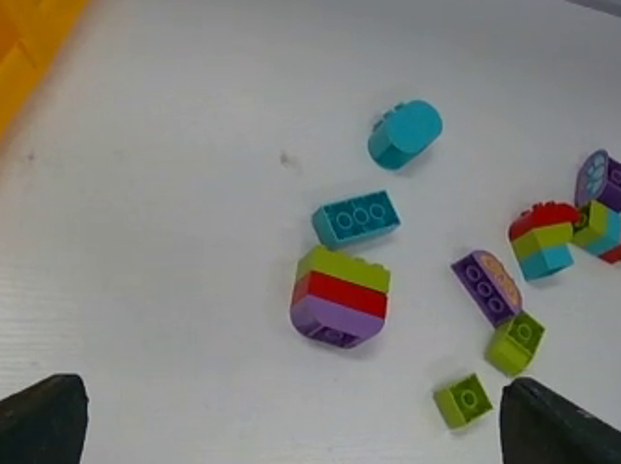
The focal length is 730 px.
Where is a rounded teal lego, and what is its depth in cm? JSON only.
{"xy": [406, 130], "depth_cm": 59.6}
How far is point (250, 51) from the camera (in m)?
0.594
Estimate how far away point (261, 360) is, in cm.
51.3
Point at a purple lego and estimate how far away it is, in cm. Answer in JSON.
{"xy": [480, 273], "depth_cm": 58.7}
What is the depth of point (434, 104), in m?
0.661
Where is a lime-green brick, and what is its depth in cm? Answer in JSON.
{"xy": [463, 403], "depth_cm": 54.8}
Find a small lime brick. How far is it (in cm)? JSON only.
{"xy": [514, 344], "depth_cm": 58.3}
